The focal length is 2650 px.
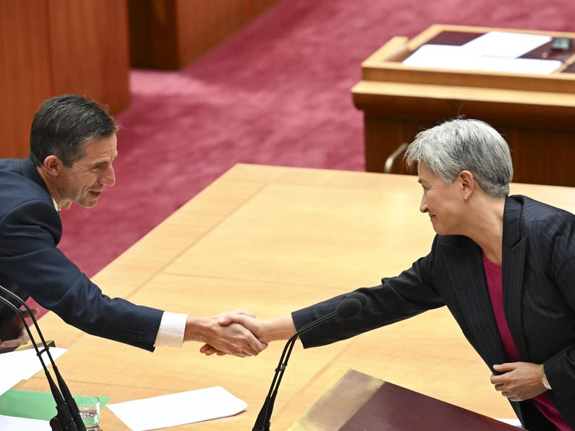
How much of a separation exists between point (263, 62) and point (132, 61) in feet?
2.59

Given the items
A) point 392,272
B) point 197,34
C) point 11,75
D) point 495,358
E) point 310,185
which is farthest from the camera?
point 197,34

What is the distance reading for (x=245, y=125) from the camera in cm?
1390

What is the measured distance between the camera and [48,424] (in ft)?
18.6

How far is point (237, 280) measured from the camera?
291 inches

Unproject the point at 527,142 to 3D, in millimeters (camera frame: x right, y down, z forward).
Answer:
(873, -266, 9642)

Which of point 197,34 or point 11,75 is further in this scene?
point 197,34

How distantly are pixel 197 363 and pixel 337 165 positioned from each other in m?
6.37

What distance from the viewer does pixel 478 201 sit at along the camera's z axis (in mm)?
5113

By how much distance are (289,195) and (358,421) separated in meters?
3.73

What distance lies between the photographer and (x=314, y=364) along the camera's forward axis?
20.9 feet

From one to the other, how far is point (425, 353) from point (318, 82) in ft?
28.8

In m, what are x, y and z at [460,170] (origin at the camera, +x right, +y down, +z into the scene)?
(0.33, -0.09, 5.08)

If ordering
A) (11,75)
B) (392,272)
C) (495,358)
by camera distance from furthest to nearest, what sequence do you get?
(11,75) > (392,272) > (495,358)

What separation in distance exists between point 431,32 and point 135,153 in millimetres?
2505

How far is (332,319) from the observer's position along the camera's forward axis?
5.93 meters

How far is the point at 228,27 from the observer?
1656 centimetres

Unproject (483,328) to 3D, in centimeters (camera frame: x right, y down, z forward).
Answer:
(39, 23, 527)

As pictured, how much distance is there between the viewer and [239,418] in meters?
5.83

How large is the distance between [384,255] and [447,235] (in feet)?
7.73

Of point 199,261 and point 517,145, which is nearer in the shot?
point 199,261

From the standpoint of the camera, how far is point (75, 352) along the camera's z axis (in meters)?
6.56

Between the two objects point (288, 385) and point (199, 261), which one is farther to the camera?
point (199, 261)
